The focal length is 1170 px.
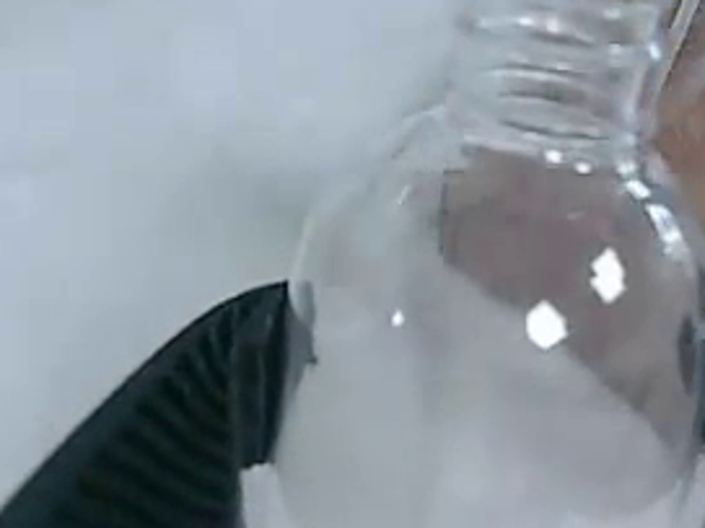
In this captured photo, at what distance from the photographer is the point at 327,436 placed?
126mm

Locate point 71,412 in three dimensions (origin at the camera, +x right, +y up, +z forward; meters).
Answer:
(-0.059, -0.031, 0.267)

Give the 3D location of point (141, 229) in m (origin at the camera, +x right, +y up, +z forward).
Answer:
(-0.051, 0.009, 0.295)

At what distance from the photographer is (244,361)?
120mm

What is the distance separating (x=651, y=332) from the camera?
0.12 m

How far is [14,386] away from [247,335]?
16.0cm

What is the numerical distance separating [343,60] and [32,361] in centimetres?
11.8

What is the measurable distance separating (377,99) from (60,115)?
0.08 metres

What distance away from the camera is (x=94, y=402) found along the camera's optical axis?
26.8cm

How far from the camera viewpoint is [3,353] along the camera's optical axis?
27.5 cm

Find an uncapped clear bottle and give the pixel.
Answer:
(498,301)

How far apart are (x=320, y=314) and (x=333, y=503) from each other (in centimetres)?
2.1

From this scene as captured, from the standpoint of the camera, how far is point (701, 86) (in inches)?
9.07

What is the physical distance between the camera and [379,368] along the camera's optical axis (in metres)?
0.12

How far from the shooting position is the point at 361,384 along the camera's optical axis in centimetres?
12.3
